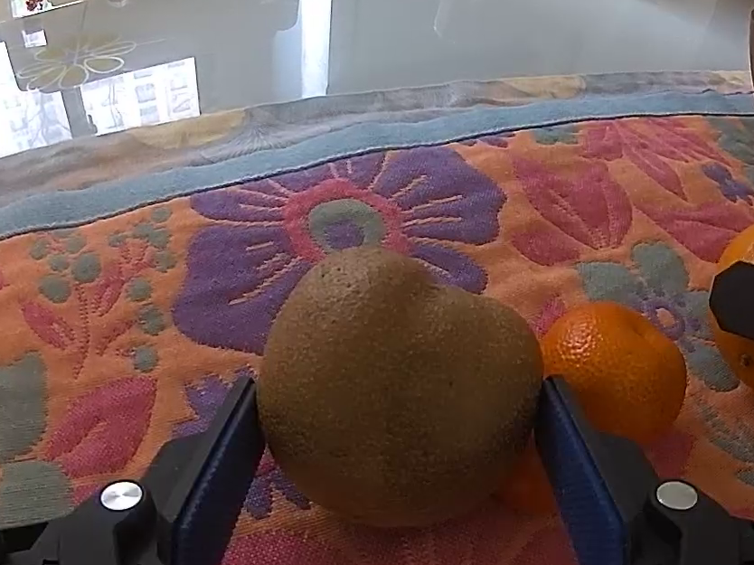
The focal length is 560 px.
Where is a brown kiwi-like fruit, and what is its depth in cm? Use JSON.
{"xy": [399, 385], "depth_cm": 9.9}
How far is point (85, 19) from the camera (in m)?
0.334
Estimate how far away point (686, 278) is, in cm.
18.8
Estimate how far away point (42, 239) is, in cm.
16.7
